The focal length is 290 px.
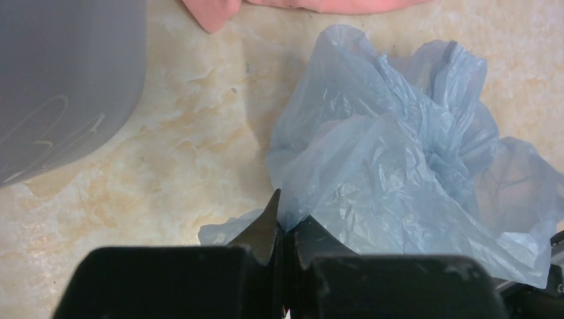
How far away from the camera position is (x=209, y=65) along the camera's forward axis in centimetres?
26.3

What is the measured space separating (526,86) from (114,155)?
559 millimetres

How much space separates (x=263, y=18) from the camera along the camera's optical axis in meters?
0.280

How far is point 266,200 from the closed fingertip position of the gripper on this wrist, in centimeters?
14.0

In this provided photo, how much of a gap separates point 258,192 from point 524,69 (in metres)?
0.451

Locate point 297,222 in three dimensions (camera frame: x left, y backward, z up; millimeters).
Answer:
(-4, -102, -23)

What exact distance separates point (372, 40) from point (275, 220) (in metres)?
0.294

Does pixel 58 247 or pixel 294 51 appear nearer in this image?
pixel 58 247

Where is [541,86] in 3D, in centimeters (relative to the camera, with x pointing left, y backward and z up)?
(-40.4, -45.0, 11.6)

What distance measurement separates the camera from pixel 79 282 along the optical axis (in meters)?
0.033

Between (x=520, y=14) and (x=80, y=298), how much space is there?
0.591 meters

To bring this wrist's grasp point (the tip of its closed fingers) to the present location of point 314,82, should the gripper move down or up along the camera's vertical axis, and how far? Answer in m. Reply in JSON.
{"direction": "up", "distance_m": 0.091}

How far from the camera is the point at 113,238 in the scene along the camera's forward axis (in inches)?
9.36

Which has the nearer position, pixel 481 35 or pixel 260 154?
pixel 260 154

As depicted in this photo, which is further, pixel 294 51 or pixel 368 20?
pixel 368 20

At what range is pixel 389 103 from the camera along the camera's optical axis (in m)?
0.243

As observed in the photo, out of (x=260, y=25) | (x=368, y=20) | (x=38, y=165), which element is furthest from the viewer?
(x=368, y=20)

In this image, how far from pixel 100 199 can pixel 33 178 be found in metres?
0.048

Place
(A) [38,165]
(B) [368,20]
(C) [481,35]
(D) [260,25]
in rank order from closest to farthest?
(A) [38,165], (D) [260,25], (B) [368,20], (C) [481,35]

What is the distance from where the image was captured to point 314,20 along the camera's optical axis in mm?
301

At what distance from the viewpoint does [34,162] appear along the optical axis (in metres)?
0.216

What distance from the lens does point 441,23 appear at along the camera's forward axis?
368 millimetres

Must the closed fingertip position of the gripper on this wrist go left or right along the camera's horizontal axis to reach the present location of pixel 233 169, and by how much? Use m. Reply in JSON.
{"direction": "left", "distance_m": 0.051}

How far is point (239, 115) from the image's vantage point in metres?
0.274

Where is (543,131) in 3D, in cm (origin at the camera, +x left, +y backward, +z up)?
(-41.1, -45.4, 4.4)

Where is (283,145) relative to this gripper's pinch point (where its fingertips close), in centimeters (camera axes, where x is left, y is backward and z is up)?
(0.3, -12.3, 3.2)

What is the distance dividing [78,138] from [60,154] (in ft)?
0.057
